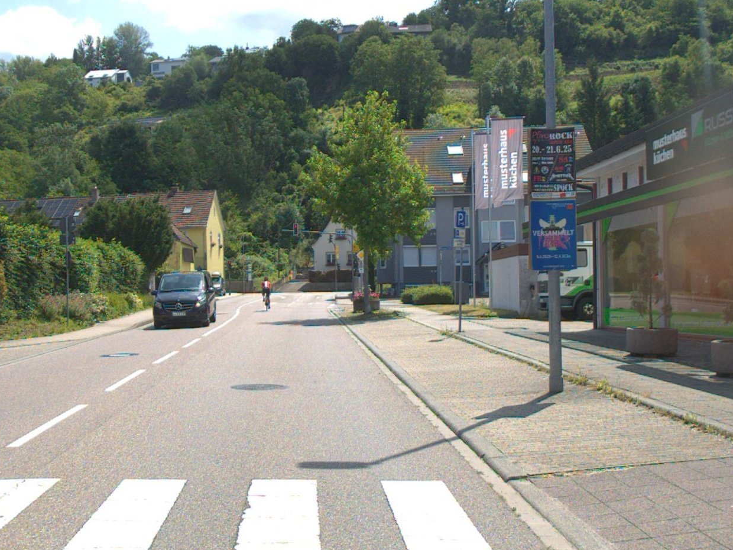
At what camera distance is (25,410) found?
11284mm

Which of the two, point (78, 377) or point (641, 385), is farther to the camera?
point (78, 377)

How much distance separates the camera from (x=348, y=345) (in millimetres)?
22904

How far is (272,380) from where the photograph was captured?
14626 millimetres

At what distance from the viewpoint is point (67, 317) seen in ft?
105

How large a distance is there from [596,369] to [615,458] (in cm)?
622

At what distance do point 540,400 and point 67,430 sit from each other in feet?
18.3

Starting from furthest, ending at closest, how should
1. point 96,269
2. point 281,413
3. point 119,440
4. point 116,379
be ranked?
1. point 96,269
2. point 116,379
3. point 281,413
4. point 119,440

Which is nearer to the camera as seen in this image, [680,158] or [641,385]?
[641,385]

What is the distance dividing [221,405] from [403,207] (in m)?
25.9

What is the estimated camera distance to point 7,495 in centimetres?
669

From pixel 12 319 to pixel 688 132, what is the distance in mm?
20988

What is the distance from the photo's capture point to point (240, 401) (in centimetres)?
1197

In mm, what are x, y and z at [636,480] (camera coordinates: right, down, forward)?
(1990, 1444, 7167)

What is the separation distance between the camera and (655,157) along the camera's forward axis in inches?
640

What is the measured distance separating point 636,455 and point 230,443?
3.60 meters

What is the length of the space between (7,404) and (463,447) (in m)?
6.31

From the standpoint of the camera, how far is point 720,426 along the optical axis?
8998 mm

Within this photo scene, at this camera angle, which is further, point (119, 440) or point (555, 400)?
point (555, 400)

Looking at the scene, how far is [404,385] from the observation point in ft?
46.9

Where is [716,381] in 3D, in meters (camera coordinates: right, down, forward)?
(4.47, 1.30, 12.49)

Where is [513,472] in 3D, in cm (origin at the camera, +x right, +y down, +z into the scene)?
(118, 151, 774)

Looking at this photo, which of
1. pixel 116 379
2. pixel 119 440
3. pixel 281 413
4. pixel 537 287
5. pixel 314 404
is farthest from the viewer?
pixel 537 287
